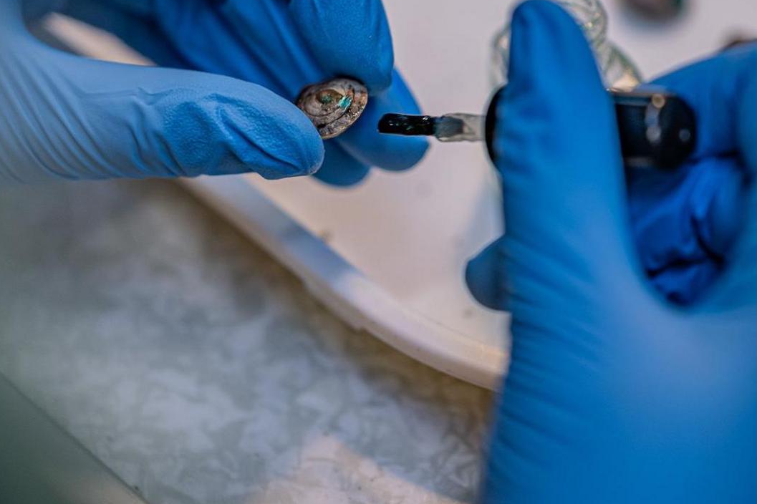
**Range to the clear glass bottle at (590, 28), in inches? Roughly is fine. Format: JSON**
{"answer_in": 14}

